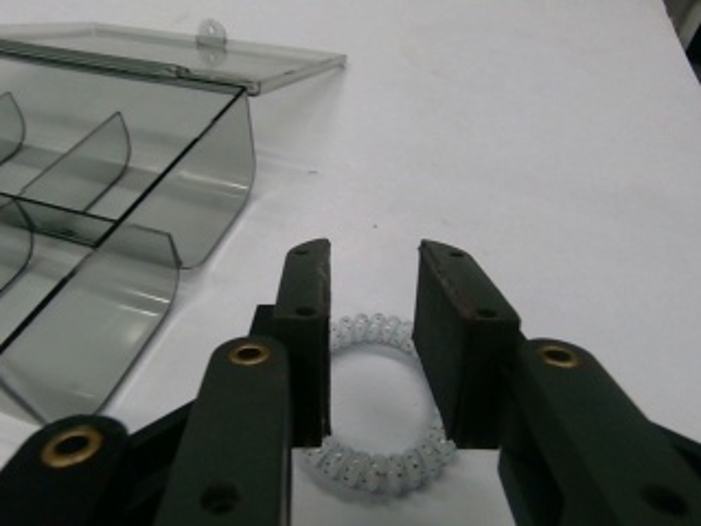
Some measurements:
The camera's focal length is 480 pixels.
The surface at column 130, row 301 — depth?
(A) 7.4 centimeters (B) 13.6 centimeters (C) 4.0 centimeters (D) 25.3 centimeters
B
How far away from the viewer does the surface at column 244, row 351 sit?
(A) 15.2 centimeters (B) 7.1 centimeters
B
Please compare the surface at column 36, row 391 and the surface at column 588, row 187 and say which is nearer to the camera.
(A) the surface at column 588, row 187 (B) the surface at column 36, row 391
B
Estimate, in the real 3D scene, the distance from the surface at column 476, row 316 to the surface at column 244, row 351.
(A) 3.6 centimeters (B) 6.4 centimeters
A
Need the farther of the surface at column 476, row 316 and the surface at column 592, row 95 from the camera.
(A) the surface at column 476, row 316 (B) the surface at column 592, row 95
B
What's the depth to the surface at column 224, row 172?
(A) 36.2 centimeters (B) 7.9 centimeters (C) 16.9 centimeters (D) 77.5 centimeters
C
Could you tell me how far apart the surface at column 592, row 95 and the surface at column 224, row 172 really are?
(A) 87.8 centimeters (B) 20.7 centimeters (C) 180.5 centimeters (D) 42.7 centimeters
B
